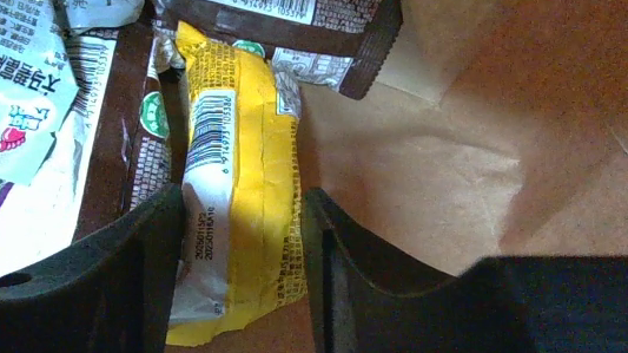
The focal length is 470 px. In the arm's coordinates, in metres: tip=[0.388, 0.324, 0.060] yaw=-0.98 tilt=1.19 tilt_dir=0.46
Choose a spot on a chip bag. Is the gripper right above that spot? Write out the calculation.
Chip bag: at (242, 272)
Spot straight below the gripper: (250, 191)
Gap right in the picture ~ -0.004 m
Gap up in the picture ~ -0.025 m
Picture right, in the arm's axes = (cos(yaw), sin(yaw)) = (cos(-0.98), sin(-0.98)) = (0.557, -0.830)
Picture up, in the arm's axes = (-sin(yaw), cos(yaw)) = (0.830, 0.557)
Move = gap right * picture right + gap up * picture up = -0.004 * (0.557, -0.830) + (-0.025) * (0.830, 0.557) = (-0.023, -0.011) m
Goal = tip + move = (0.388, 0.324) + (-0.023, -0.011) = (0.365, 0.313) m
Distance to move = sqrt((-0.023)**2 + (-0.011)**2) = 0.025 m
Lined up (within 0.02 m)? 0.025 >= 0.02, so no
